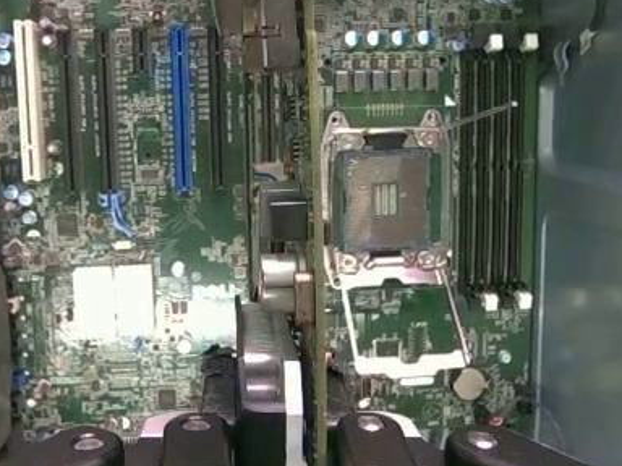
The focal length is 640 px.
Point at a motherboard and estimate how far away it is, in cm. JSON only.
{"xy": [112, 269], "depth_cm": 36.2}
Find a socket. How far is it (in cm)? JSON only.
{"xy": [387, 198], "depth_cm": 36.8}
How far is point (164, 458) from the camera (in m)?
0.095
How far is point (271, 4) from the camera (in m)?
0.125
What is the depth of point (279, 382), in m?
0.117
